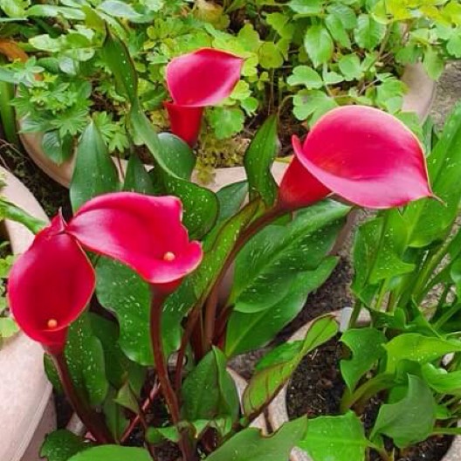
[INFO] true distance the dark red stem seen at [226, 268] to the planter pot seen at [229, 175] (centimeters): 24.2
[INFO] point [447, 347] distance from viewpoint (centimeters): 99.7
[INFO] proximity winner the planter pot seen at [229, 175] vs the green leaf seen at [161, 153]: green leaf
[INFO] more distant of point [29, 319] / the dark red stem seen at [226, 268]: dark red stem seen at [226, 268]
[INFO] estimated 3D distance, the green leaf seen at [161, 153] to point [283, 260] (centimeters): 16.5
